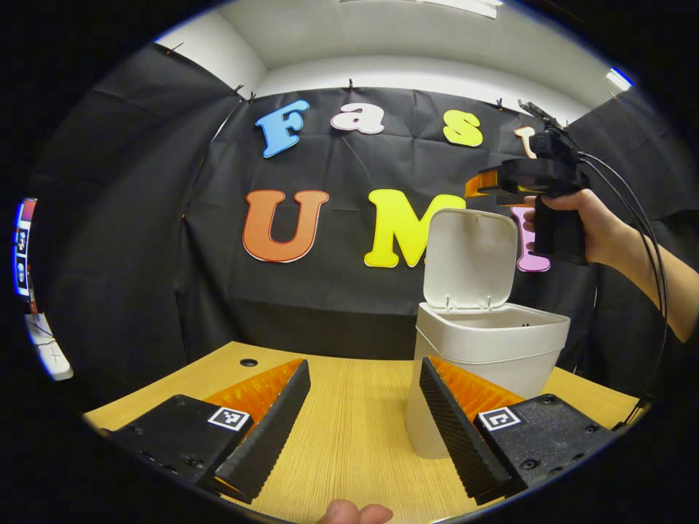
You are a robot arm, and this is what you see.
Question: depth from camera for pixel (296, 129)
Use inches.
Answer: 31.3

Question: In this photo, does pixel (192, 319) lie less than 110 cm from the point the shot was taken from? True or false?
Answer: true

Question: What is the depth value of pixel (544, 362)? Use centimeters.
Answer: 18.4

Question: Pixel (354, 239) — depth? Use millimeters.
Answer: 735

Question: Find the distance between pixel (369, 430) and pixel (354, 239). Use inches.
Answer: 23.6

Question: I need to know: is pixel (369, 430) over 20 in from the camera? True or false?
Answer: false

